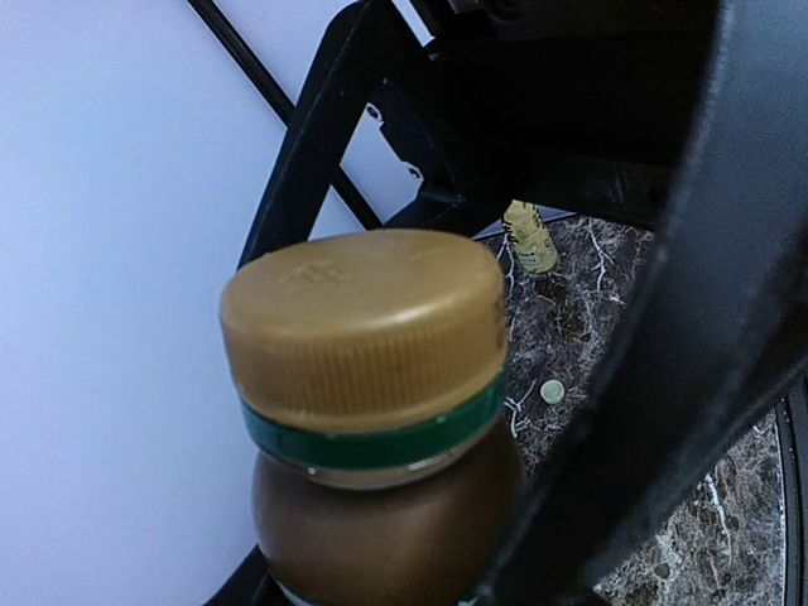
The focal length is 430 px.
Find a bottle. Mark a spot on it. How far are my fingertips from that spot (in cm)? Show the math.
Where the fingertips would meet: at (404, 533), depth ≈ 9.2 cm
Bottle: at (528, 236), depth ≈ 64.1 cm
Forward = object depth - fingertip depth = 64.1 - 9.2 = 54.9 cm
Right of the fingertips ≈ 20.5 cm
Down from the fingertips ≈ -15.8 cm
Distance = √(forward² + right² + down²) = √(54.9² + 20.5² + (-15.8)²) = 60.7 cm
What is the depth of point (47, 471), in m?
0.408
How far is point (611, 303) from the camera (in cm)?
57.6
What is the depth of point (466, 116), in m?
0.105
